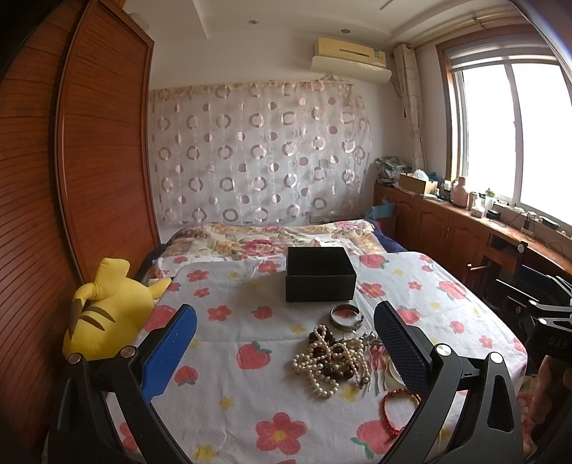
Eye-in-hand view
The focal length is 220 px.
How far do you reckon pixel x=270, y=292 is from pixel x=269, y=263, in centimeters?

around 12.8 centimeters

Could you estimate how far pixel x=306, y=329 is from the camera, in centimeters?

around 33.7 centimeters

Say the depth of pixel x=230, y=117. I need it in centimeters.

around 186.5 centimeters

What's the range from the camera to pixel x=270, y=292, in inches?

around 17.0 inches

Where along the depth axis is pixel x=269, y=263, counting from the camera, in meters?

around 0.551 meters

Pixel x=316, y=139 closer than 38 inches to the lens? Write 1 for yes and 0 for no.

0

